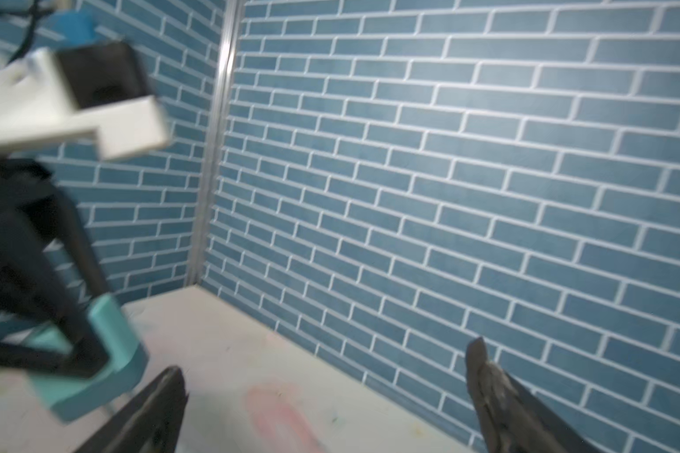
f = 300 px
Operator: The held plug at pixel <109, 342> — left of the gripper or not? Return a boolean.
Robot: True
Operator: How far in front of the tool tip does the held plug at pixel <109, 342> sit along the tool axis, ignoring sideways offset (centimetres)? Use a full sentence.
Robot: The axial distance from the jaws to the held plug at pixel <109, 342> is 3.9 centimetres.
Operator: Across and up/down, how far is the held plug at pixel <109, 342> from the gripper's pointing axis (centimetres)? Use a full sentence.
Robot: To line the gripper up with the held plug at pixel <109, 342> in its own frame, it should move 10.5 centimetres left and 3.4 centimetres down.
